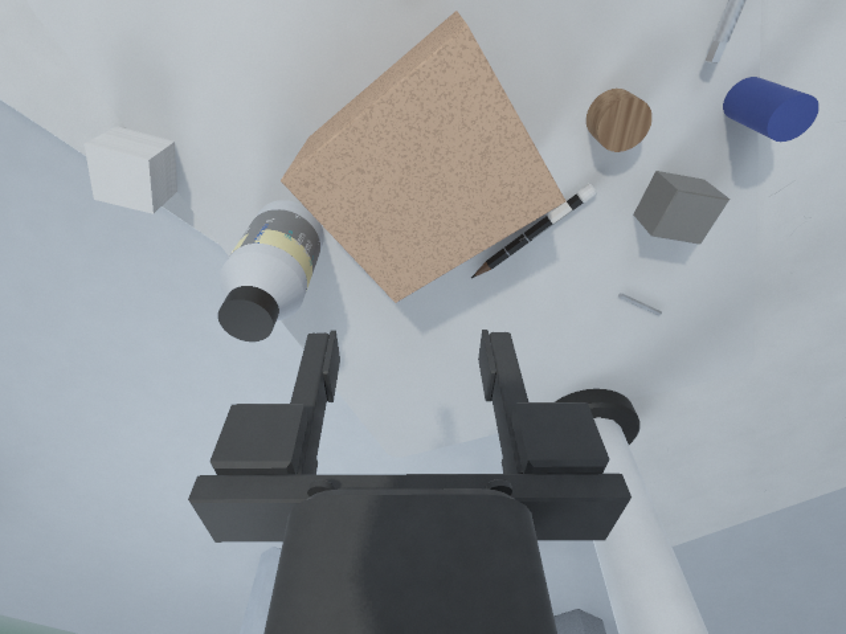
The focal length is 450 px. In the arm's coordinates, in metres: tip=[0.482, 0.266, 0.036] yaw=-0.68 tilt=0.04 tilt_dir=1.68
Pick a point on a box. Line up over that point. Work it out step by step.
Box: pixel (424, 166)
Where the gripper would land: (414, 189)
Gap right in the image ≈ 0.005 m
Gap up in the image ≈ 0.012 m
Image right, in the arm's axes = (cos(yaw), sin(yaw)) = (cos(-0.68), sin(-0.68)) = (0.778, -0.629)
Image up, in the arm's axes = (-sin(yaw), cos(yaw)) = (0.629, 0.778)
Move = gap right · image right + gap up · image up = 0.005 · (0.778, -0.629) + 0.012 · (0.629, 0.778) = (0.011, 0.006) m
Goal = tip + move = (0.482, 0.266) + (0.011, 0.006) = (0.493, 0.272) m
Length of the move = √(0.011² + 0.006²) = 0.013 m
Already lined up (within 0.02 m)? 0.013 < 0.02, so yes
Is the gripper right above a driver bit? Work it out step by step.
Driver bit: pixel (640, 303)
Where the gripper would land: (414, 189)
Gap right in the image ≈ 0.178 m
Gap up in the image ≈ -0.123 m
Image right, in the arm's axes = (cos(yaw), sin(yaw)) = (cos(-0.68), sin(-0.68)) = (0.778, -0.629)
Image up, in the arm's axes = (-sin(yaw), cos(yaw)) = (0.629, 0.778)
Move = gap right · image right + gap up · image up = 0.178 · (0.778, -0.629) + (-0.123) · (0.629, 0.778) = (0.061, -0.208) m
Goal = tip + move = (0.482, 0.266) + (0.061, -0.208) = (0.543, 0.058) m
Length of the move = √(0.061² + (-0.208)²) = 0.217 m
Lined up (within 0.02 m)? 0.217 ≥ 0.02, so no
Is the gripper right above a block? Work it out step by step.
Block: pixel (679, 207)
Where the gripper would land: (414, 189)
Gap right in the image ≈ 0.161 m
Gap up in the image ≈ -0.028 m
Image right, in the arm's axes = (cos(yaw), sin(yaw)) = (cos(-0.68), sin(-0.68)) = (0.778, -0.629)
Image up, in the arm's axes = (-sin(yaw), cos(yaw)) = (0.629, 0.778)
Move = gap right · image right + gap up · image up = 0.161 · (0.778, -0.629) + (-0.028) · (0.629, 0.778) = (0.108, -0.123) m
Goal = tip + move = (0.482, 0.266) + (0.108, -0.123) = (0.590, 0.143) m
Length of the move = √(0.108² + (-0.123)²) = 0.164 m
Lined up (within 0.02 m)? 0.164 ≥ 0.02, so no
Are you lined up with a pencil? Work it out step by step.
Pencil: pixel (538, 228)
Where the gripper would land: (414, 189)
Gap right in the image ≈ 0.085 m
Gap up in the image ≈ -0.055 m
Image right, in the arm's axes = (cos(yaw), sin(yaw)) = (cos(-0.68), sin(-0.68)) = (0.778, -0.629)
Image up, in the arm's axes = (-sin(yaw), cos(yaw)) = (0.629, 0.778)
Move = gap right · image right + gap up · image up = 0.085 · (0.778, -0.629) + (-0.055) · (0.629, 0.778) = (0.032, -0.096) m
Goal = tip + move = (0.482, 0.266) + (0.032, -0.096) = (0.514, 0.170) m
Length of the move = √(0.032² + (-0.096)²) = 0.101 m
Lined up (within 0.02 m)? 0.101 ≥ 0.02, so no
